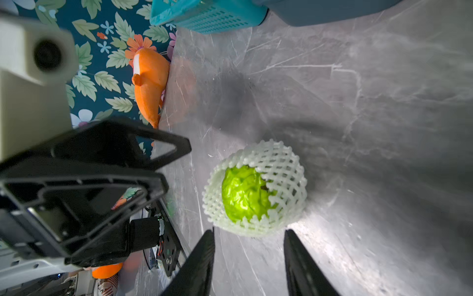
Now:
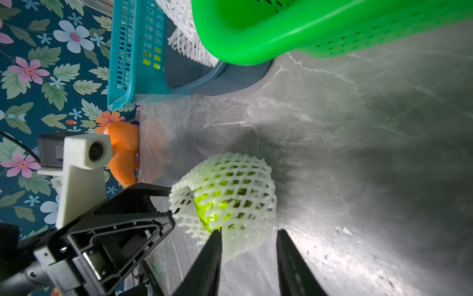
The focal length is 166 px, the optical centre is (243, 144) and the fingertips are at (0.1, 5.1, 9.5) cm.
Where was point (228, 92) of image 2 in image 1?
[321, 23]
